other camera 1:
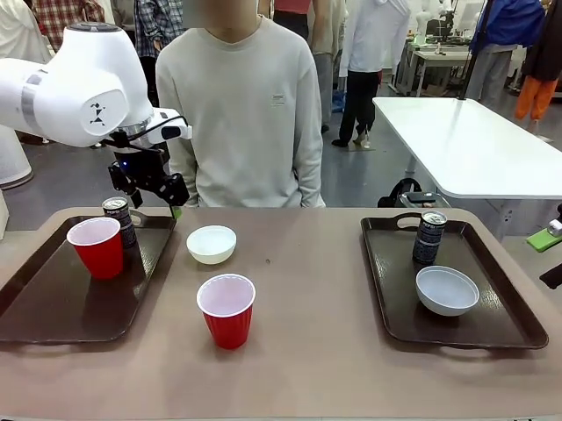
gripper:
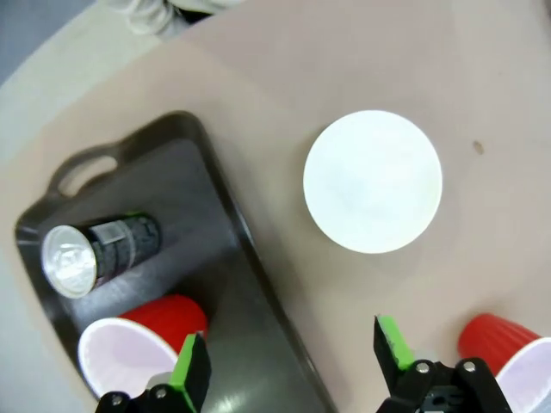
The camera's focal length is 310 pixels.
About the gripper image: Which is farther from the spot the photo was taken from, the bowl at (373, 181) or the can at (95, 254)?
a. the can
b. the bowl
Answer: b. the bowl
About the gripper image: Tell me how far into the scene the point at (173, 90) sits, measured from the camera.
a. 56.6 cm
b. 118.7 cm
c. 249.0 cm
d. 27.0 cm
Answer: d. 27.0 cm
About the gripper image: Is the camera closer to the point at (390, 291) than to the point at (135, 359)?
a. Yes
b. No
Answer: b. No
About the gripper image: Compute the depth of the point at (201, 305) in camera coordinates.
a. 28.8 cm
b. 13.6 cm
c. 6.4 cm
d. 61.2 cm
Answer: a. 28.8 cm
